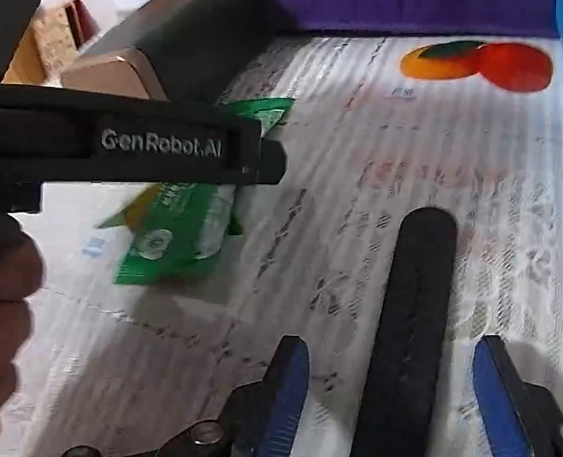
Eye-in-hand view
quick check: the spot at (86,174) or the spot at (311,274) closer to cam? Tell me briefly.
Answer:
The spot at (86,174), it seems.
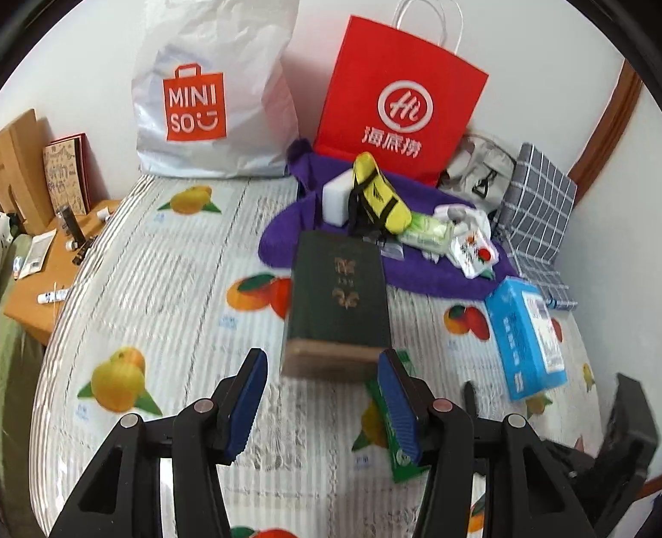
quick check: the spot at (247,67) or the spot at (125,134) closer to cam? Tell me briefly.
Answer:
The spot at (247,67), it seems.
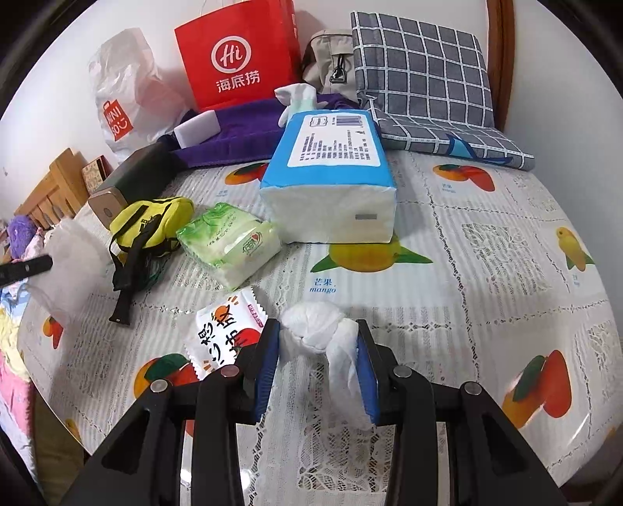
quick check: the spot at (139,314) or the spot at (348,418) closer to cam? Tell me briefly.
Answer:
The spot at (348,418), it seems.
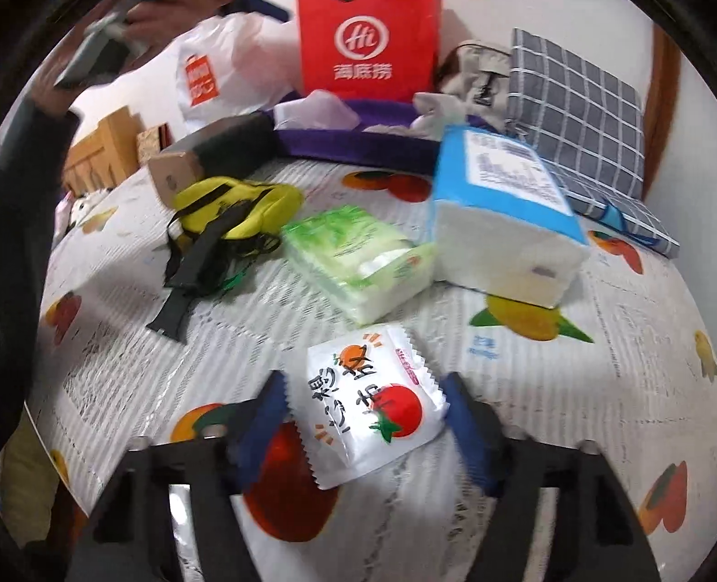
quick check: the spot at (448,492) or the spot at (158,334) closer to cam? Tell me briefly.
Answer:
The spot at (448,492), it seems.
